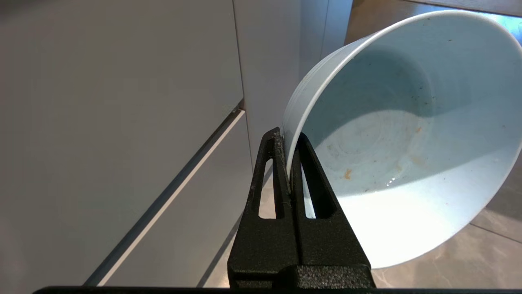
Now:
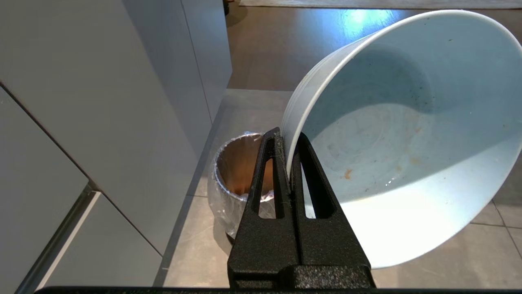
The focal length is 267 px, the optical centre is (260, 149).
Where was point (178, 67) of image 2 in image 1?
[313, 32]
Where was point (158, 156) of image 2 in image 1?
[280, 102]
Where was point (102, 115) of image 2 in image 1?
[266, 50]
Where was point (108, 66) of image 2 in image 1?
[280, 12]
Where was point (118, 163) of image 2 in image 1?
[261, 94]
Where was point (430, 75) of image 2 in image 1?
moved
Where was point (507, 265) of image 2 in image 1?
out of view
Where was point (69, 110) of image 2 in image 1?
[254, 37]
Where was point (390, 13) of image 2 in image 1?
out of view
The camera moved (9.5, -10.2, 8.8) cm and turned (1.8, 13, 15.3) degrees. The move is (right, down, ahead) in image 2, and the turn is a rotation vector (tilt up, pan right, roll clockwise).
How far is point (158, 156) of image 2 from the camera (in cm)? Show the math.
In image 1: (280, 102)
Lens distortion: small
Corrected for the turn = (280, 102) rotated by (-1.8, -13, -15.3) degrees = (208, 114)
Parallax in x = 208 - 158 = 50 px
Pixels from centre = 208 - 260 = -52 px
Depth = (focal length * move right - pixels from centre * move ahead) / parallax = (267 * 9.5 - (-52) * 8.8) / 50 = (2536.5 - (-457.6)) / 50 = 2994.1 / 50 = 59.9 cm
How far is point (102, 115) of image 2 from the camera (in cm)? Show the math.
In image 1: (266, 50)
Lens distortion: small
Corrected for the turn = (266, 50) rotated by (-1.8, -13, -15.3) degrees = (180, 67)
Parallax in x = 180 - 102 = 78 px
Pixels from centre = 180 - 260 = -80 px
Depth = (focal length * move right - pixels from centre * move ahead) / parallax = (267 * 9.5 - (-80) * 8.8) / 78 = (2536.5 - (-704)) / 78 = 3240.5 / 78 = 41.5 cm
